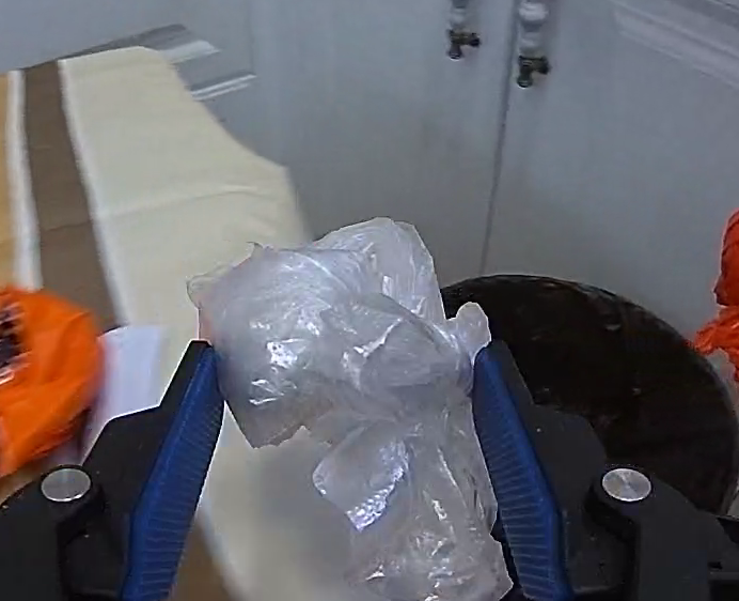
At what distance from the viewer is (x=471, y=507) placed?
4.86 inches

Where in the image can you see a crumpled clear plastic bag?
(360, 361)

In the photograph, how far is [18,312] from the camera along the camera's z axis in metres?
0.178

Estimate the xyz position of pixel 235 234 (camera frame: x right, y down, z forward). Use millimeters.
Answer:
(-55, -27, 268)

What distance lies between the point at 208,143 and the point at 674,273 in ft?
1.168

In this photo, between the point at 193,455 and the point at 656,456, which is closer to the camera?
the point at 193,455

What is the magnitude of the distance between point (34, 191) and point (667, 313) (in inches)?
17.93

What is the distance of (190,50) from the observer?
0.758m

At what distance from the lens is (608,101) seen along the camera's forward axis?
1.490 feet

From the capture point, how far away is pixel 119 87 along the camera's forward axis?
0.376 meters

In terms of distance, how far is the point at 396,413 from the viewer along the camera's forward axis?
0.406 ft

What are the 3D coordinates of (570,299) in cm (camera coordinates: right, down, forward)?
(16.0, 0.2, 50.9)

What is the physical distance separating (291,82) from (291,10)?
10.7 cm

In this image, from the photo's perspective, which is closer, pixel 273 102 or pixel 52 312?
pixel 52 312

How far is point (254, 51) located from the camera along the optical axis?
817 mm

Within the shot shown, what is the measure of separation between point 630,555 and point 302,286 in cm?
7.6

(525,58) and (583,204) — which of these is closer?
(525,58)

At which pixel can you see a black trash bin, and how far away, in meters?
(627, 372), 0.505 meters

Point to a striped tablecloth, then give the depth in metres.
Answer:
[93,169], 0.304 metres

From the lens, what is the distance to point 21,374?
0.557 ft
